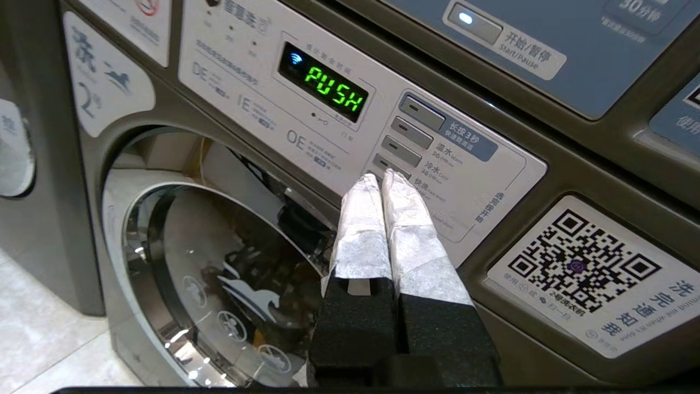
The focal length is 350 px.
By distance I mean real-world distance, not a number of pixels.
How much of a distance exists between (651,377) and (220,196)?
0.394 metres

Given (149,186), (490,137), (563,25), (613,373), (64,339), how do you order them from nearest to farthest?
(563,25) → (490,137) → (613,373) → (149,186) → (64,339)

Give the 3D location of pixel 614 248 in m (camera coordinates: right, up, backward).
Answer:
(0.149, -0.030, -0.198)

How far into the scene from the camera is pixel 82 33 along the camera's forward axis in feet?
1.170

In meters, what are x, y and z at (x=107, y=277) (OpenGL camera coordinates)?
(-0.473, -0.156, -0.666)

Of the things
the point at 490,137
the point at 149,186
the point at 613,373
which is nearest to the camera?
the point at 490,137

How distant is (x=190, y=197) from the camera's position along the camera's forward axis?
418 mm

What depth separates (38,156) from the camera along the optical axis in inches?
24.07

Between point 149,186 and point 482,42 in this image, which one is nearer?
point 482,42

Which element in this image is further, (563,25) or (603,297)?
(603,297)

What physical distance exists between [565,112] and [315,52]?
149mm

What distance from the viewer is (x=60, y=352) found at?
86.0 cm

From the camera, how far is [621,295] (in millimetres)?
211

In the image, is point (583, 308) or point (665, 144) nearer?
point (665, 144)

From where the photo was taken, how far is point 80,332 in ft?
2.974

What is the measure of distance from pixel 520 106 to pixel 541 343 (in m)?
0.178

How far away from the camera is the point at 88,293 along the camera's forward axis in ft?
2.841

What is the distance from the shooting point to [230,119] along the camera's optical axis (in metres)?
0.296

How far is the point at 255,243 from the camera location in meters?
0.393

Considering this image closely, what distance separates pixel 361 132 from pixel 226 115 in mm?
129

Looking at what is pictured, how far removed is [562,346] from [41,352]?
1.129 m

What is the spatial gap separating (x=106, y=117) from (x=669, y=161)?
1.677 ft

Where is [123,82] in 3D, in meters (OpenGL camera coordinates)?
(-0.234, 0.117, -0.354)
